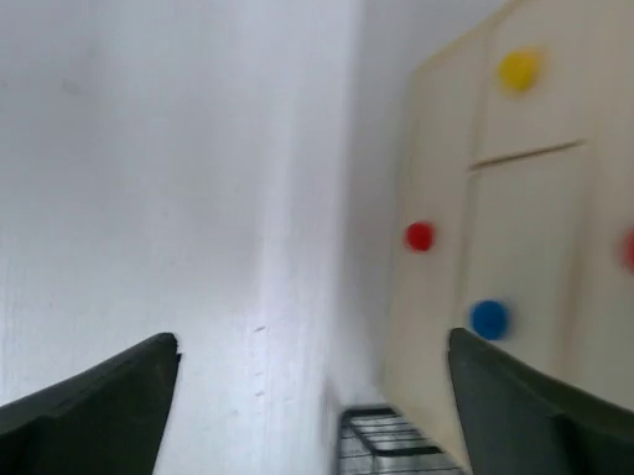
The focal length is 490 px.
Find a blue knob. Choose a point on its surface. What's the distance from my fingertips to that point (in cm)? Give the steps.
Where the fingertips would meet: at (312, 342), depth ≈ 14.9 cm
Blue knob: at (490, 318), depth ≈ 22.6 cm
Ahead = object depth − fingertip depth = 22.6 − 14.9 = 7.7 cm
Right of the fingertips ≈ 8.0 cm
Down from the fingertips ≈ -0.1 cm
Distance = √(ahead² + right² + down²) = √(7.7² + 8.0² + (-0.1)²) = 11.1 cm
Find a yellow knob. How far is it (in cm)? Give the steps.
Position in the image: (518, 71)
Edges: (512, 90), (526, 47)
Span in the image = √((526 − 512)² + (90 − 47)²) = 45 px
Actual span ≈ 1.9 cm
Depth = focal length × actual span / span in the image = 490 × 1.9 / 45 = 20.7 cm
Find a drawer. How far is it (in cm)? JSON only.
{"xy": [540, 40], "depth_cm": 21.0}
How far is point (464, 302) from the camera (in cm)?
25.2
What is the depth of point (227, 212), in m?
0.311
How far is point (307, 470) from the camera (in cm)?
34.5
